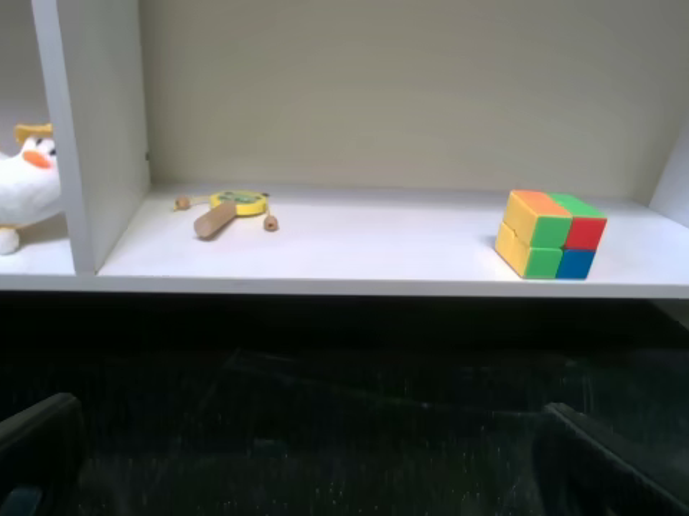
- Along the optical axis, what's the offset from point [395, 473] to point [376, 192]? Round it.
- 19 centimeters.
- hey which is further back, point [162, 437] or point [203, 182]
- Point [203, 182].
- Tell which is farther away: point [359, 78] or point [346, 290].
- Point [359, 78].
